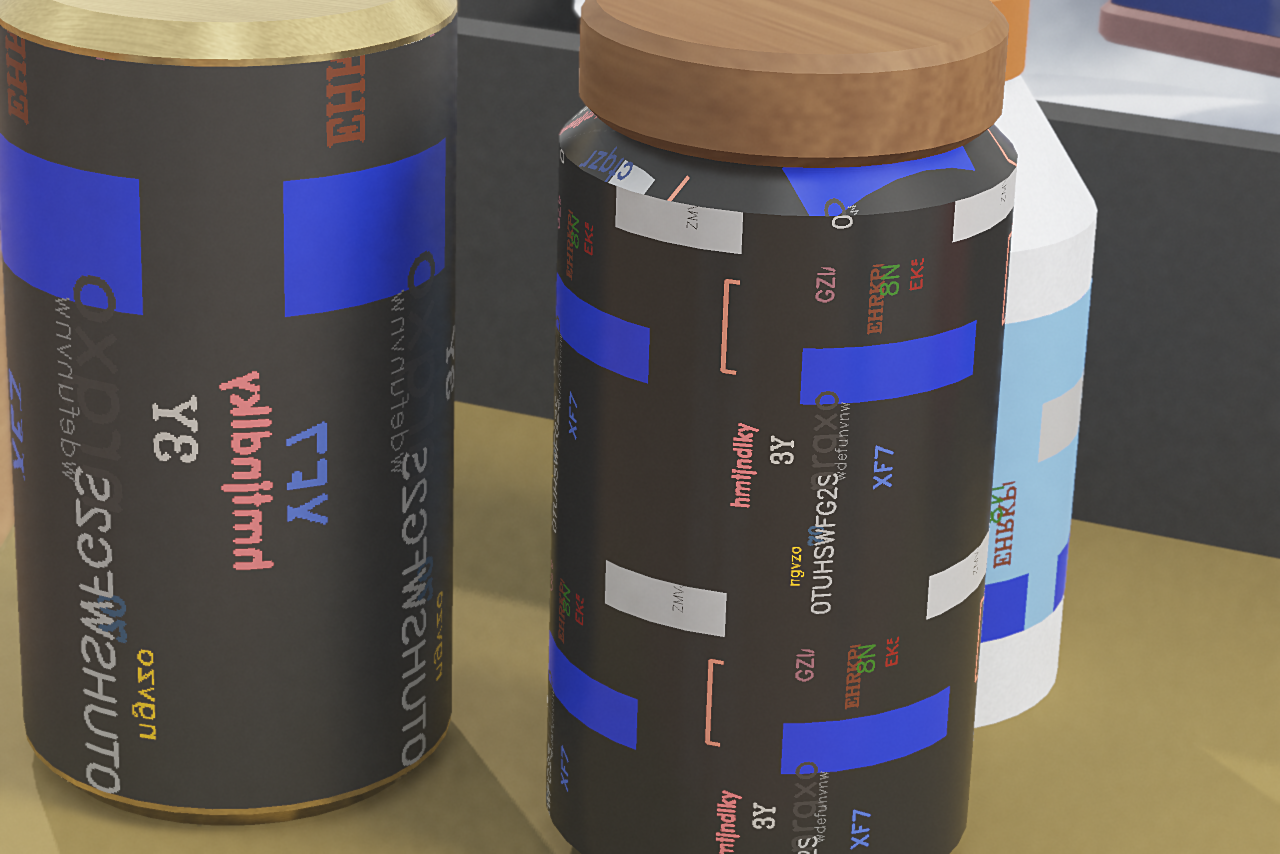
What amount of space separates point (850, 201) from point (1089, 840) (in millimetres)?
120

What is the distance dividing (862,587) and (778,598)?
0.038 feet

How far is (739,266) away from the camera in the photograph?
16.18 inches

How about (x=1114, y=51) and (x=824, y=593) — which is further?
(x=1114, y=51)

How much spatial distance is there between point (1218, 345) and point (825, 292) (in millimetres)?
174

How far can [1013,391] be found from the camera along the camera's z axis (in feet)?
1.609

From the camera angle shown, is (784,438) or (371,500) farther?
(371,500)

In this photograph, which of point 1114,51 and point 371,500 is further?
point 1114,51

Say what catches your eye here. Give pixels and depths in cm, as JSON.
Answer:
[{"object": "can", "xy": [231, 395], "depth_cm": 44.5}]

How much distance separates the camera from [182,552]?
0.453 metres

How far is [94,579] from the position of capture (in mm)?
460

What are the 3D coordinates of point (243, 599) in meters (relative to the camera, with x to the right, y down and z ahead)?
(-0.056, 0.025, 0.456)

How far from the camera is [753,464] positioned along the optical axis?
0.421 meters

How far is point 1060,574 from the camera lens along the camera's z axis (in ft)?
1.695

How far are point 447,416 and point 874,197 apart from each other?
0.298 ft

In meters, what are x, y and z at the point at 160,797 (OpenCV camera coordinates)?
(-0.070, 0.054, 0.469)

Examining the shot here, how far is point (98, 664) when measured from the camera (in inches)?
18.29

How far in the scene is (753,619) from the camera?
429mm
